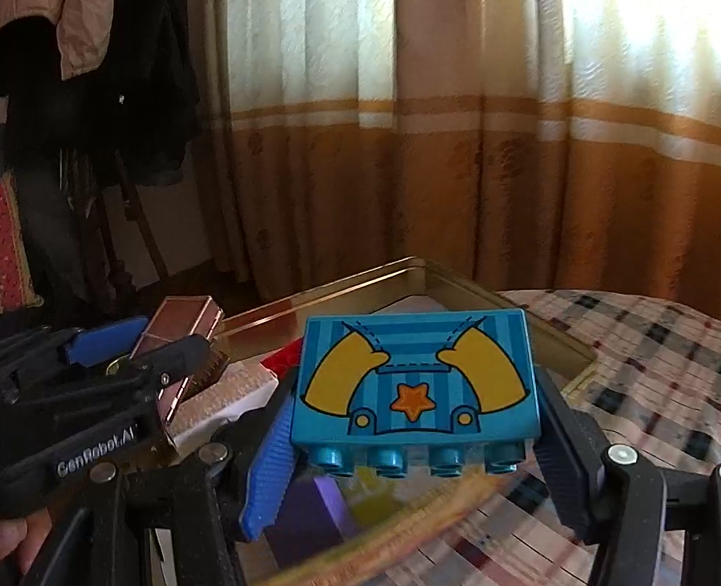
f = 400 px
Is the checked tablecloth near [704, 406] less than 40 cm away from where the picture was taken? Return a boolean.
true

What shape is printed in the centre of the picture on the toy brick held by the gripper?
An orange star is printed in the centre of the picture.

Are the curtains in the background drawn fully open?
No, the curtains hang closed across the background.

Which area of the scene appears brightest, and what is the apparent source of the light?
The upper part of the curtains appears brightest, as light shines through them from behind.

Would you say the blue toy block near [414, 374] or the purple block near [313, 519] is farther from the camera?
purple block

